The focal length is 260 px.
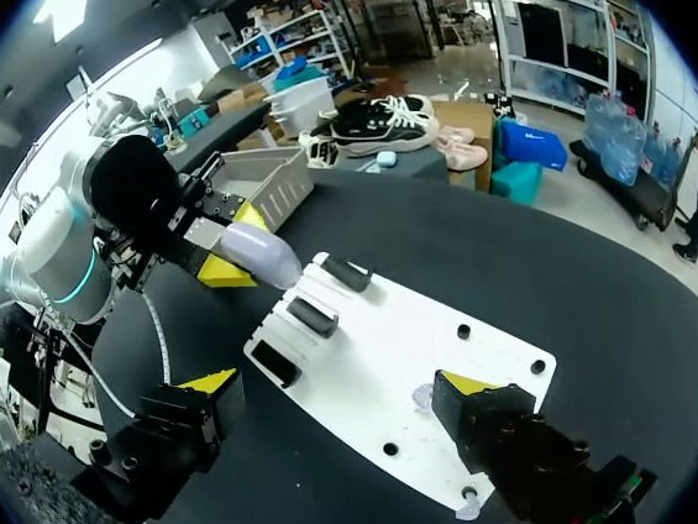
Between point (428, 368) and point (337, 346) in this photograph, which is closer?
point (428, 368)

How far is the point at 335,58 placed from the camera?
2.758 meters

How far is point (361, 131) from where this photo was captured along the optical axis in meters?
0.641

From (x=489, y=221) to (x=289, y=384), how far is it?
295mm

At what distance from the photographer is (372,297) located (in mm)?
271

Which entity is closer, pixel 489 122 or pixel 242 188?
pixel 242 188

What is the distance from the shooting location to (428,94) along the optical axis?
245.0cm

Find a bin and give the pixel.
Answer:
(266, 178)

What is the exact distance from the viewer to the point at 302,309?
0.845ft

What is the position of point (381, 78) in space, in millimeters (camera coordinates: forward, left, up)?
(2140, -338, 1855)

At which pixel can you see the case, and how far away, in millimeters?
[257, 256], 141 millimeters

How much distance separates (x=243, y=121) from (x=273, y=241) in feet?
4.391

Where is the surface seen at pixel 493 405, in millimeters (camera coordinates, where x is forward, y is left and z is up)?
(62, -45, -43)

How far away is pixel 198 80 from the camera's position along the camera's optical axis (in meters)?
3.078

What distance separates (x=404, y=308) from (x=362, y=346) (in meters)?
0.056

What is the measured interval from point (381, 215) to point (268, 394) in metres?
0.268

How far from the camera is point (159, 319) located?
37.6cm

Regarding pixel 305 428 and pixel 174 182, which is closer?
pixel 174 182

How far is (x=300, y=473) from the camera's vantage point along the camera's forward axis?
183 millimetres
